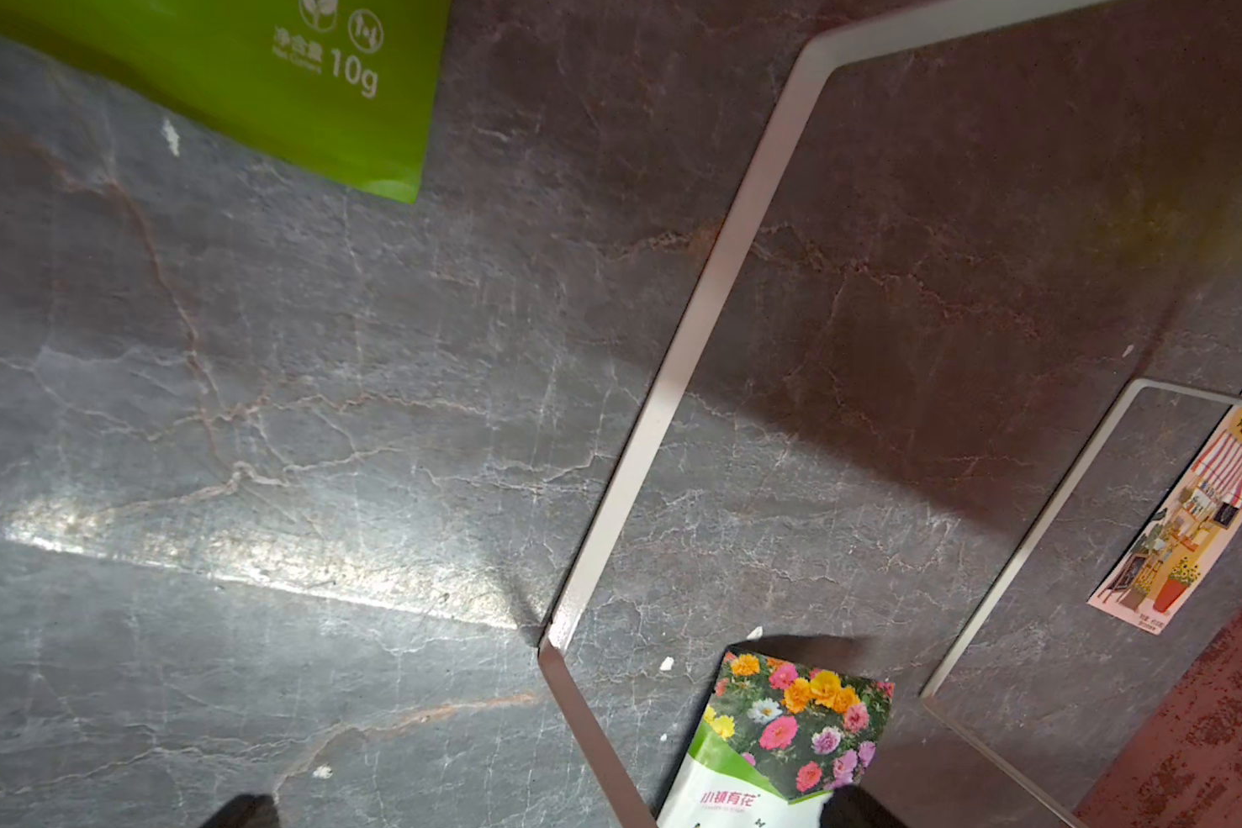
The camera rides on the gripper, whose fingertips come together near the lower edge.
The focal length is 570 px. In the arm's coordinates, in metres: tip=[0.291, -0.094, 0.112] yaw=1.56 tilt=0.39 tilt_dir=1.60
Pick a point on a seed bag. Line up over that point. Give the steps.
Seed bag: pixel (785, 740)
Spot straight below the gripper: (424, 531)
Gap right in the picture ≈ 0.162 m
Gap up in the picture ≈ -0.138 m
Picture right, in the arm's axes = (cos(yaw), sin(yaw)) = (cos(1.56), sin(1.56)) = (0.011, 1.000)
Picture up, in the arm's axes = (-sin(yaw), cos(yaw)) = (-1.000, 0.011)
Move = gap right × picture right + gap up × picture up = 0.162 × (0.011, 1.000) + (-0.138) × (-1.000, 0.011) = (0.140, 0.160) m
Goal = tip + move = (0.291, -0.094) + (0.140, 0.160) = (0.431, 0.066) m
Length of the move = √(0.140² + 0.160²) = 0.213 m
Lined up already (within 0.02 m)? 0.213 ≥ 0.02, so no
